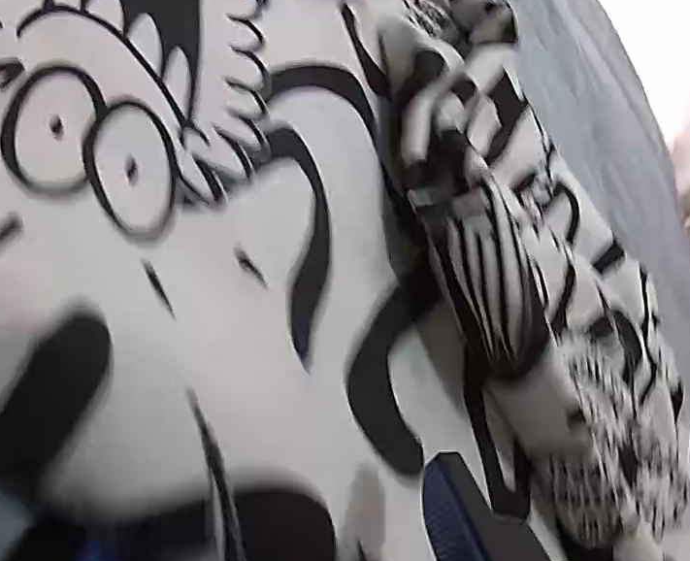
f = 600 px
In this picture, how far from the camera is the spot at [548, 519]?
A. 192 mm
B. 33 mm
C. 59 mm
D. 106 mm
A

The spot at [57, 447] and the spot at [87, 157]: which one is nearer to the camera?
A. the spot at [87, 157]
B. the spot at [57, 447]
B

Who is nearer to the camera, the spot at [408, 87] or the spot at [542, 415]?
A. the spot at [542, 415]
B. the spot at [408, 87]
A

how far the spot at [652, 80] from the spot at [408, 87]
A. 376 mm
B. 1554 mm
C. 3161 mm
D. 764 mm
B

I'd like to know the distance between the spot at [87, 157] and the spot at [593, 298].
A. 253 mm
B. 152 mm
A

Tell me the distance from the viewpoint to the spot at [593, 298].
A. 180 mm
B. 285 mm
B

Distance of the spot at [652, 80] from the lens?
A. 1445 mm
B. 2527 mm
A

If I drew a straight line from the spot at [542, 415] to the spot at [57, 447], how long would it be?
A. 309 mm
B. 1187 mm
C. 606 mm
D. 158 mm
D

